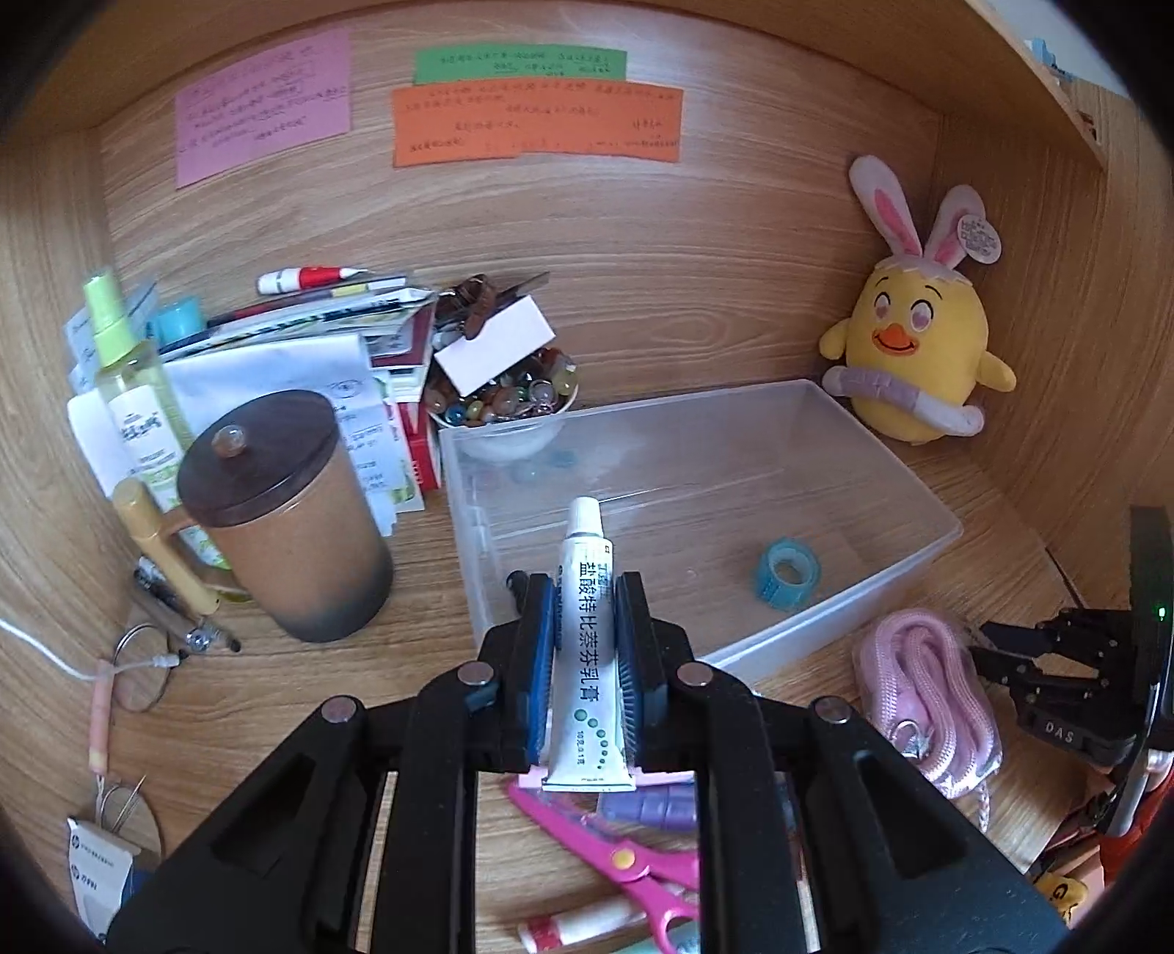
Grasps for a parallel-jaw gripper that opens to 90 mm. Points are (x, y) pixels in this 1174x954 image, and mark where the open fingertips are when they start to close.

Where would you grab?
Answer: [[736, 609], [825, 558]]

